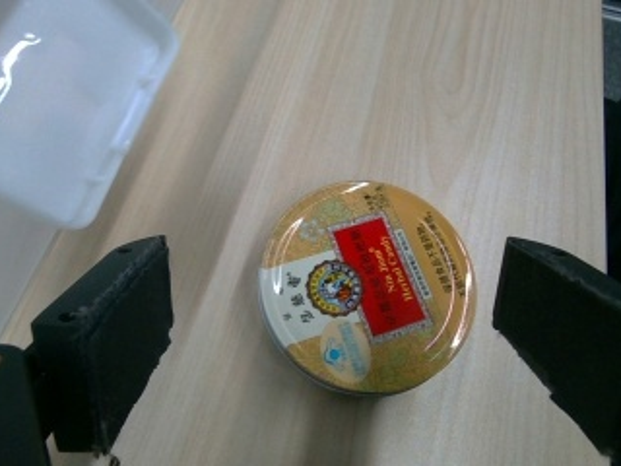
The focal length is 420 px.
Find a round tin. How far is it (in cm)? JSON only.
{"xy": [367, 276], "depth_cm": 13.5}
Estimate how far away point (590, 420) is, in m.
0.070
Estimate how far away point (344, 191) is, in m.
0.145
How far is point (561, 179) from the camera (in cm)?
17.9
